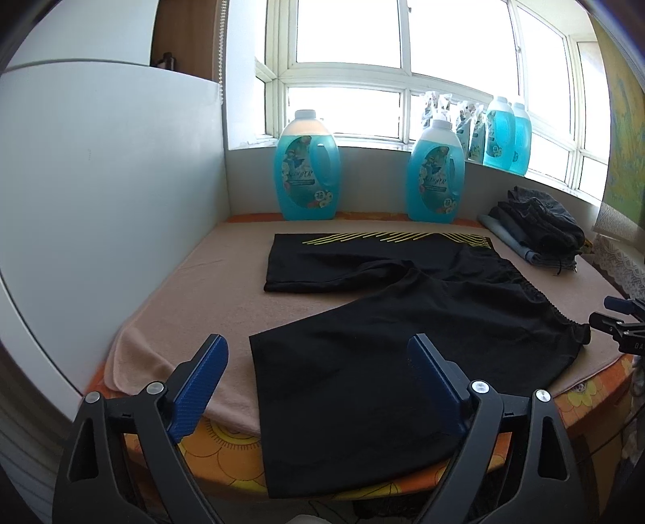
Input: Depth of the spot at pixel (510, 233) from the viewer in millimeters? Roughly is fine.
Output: It's roughly 501 mm from the lens.
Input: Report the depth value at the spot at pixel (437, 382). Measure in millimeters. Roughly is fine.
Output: Estimated at 77 mm.
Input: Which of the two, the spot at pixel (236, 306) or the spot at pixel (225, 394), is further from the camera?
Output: The spot at pixel (236, 306), I'd say.
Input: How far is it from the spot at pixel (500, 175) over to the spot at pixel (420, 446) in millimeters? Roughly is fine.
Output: Approximately 772 mm.
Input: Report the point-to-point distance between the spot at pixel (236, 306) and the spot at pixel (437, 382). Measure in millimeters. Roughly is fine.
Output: The distance is about 284 mm.
